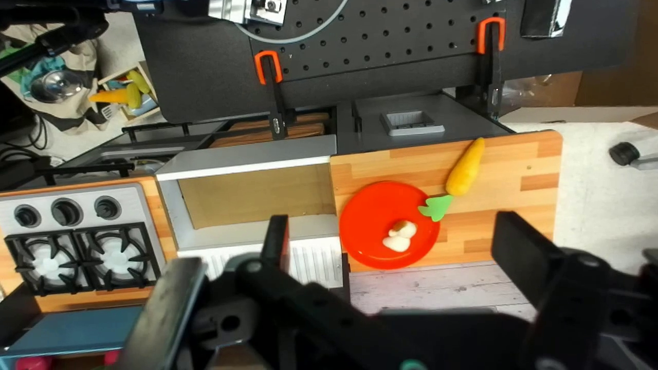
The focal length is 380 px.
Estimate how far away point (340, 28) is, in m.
0.468
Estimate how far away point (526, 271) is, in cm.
13.1
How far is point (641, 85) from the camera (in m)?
0.926
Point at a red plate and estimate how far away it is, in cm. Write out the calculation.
Pixel: (384, 203)
Endpoints: (342, 245), (419, 212)
Size in pixels = √((419 − 342)² + (245 − 212)²) = 84 px
True size ≈ 15.8 cm
Distance from the camera = focal length × true size ÷ size in pixels = 380 × 15.8 ÷ 84 = 71.5 cm
